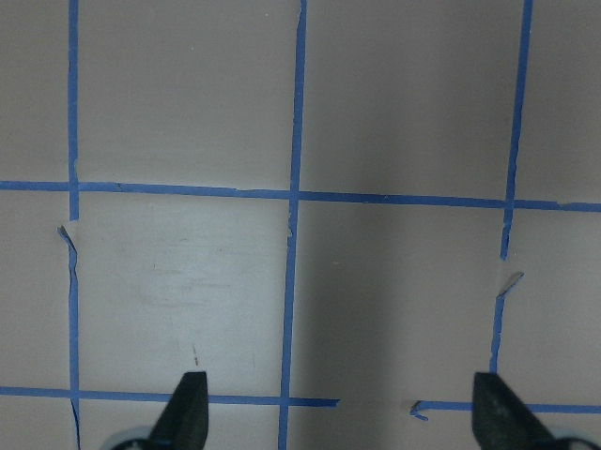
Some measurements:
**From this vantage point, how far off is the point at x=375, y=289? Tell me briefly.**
Measured from the camera, the point at x=375, y=289 is 49.3 cm away.

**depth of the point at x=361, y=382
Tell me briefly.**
From the lens, the point at x=361, y=382 is about 50.5 cm away.

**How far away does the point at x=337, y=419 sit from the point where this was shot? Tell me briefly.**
The camera is separated from the point at x=337, y=419 by 50.9 cm.

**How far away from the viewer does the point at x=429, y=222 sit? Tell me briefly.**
The point at x=429, y=222 sits 48.7 cm from the camera.

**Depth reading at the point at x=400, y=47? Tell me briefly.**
The point at x=400, y=47 appears at a camera distance of 46.5 cm.

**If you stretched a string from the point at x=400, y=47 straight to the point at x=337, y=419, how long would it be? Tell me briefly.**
distance from the point at x=400, y=47 to the point at x=337, y=419 is roughly 42.5 cm

